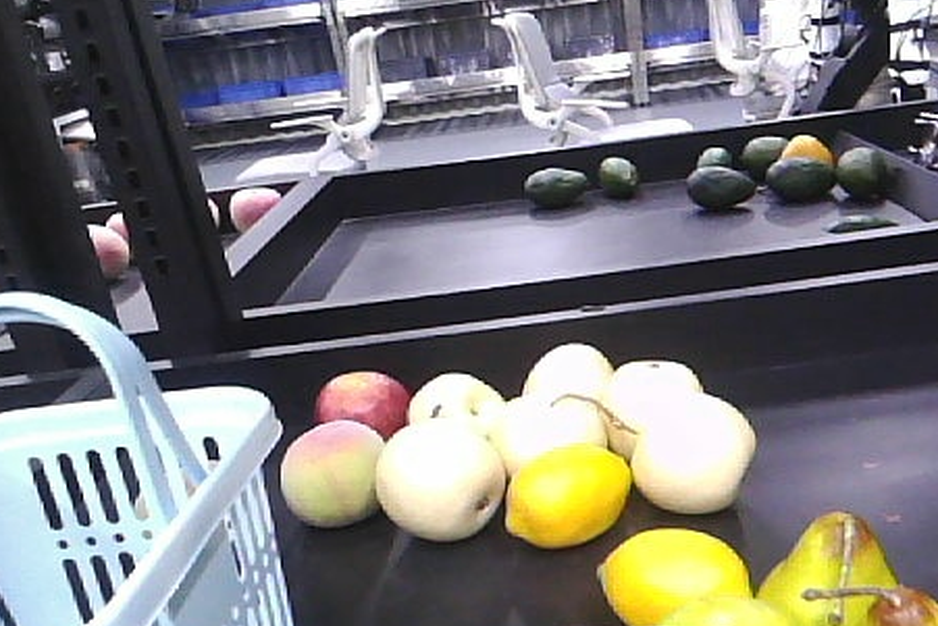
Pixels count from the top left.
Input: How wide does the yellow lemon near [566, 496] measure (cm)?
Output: 8.0 centimetres
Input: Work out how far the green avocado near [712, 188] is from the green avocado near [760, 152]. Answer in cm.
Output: 16.8 centimetres
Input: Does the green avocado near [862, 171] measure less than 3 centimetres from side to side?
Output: No
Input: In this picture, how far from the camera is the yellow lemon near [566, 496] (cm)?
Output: 65.6 centimetres
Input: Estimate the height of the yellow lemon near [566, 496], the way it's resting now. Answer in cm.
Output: 5.5 centimetres
